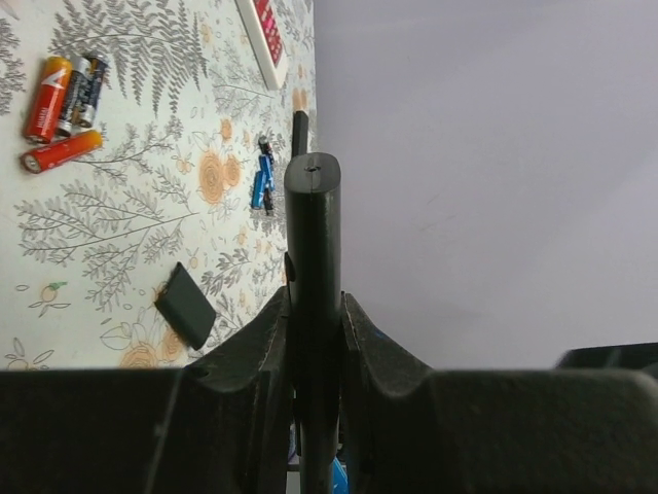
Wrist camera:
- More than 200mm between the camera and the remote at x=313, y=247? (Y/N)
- N.
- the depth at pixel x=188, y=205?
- 317mm.
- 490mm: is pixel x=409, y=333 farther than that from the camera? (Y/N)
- Y.
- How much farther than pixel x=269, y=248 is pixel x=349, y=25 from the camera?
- 209mm.
